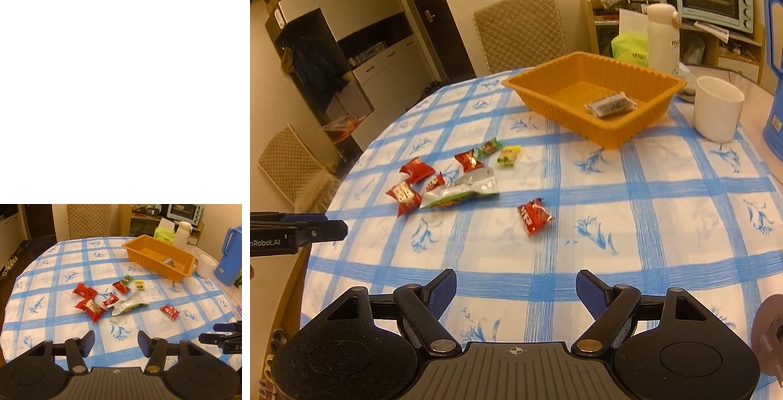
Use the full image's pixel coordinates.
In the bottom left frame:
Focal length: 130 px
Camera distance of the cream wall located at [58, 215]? I'd estimate 100.7 centimeters.
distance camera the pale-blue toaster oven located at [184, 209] It's 96.4 centimeters away.
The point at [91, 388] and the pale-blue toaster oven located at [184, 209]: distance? It comes to 155.1 centimeters.
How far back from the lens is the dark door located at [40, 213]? 190.3 centimeters.
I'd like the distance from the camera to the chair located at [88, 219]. Close to 98.5 centimeters.
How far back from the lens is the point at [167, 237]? Close to 60.1 centimeters.
